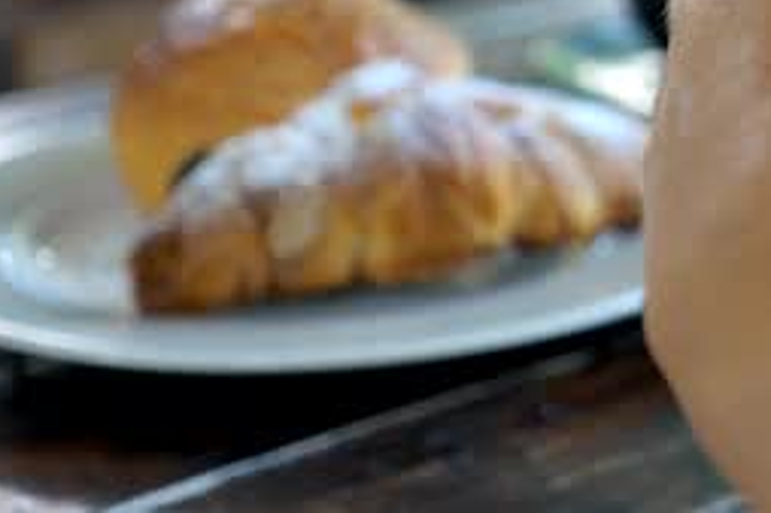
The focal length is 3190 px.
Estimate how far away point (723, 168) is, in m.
0.616
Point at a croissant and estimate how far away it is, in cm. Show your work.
Position in the image: (380, 189)
Edge pixels: (138, 244), (635, 153)
Size in pixels = √((635 - 138)² + (244 - 153)²) = 505 px
Real size ≈ 14.9 cm
Depth = focal length · real size / size in pixels = 3190 · 14.9 / 505 = 94.1 cm
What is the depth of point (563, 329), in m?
0.884
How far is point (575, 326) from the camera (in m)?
0.886
